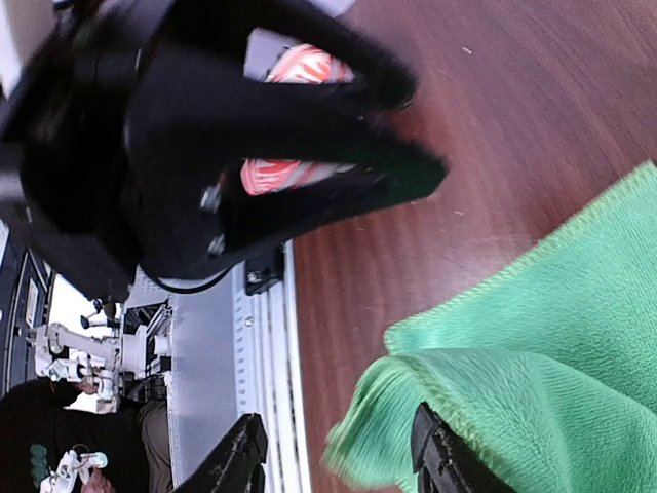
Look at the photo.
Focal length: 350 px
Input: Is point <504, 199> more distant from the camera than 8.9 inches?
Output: no
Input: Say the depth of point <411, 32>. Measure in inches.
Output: 8.4 inches
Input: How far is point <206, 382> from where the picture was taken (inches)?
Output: 16.8 inches
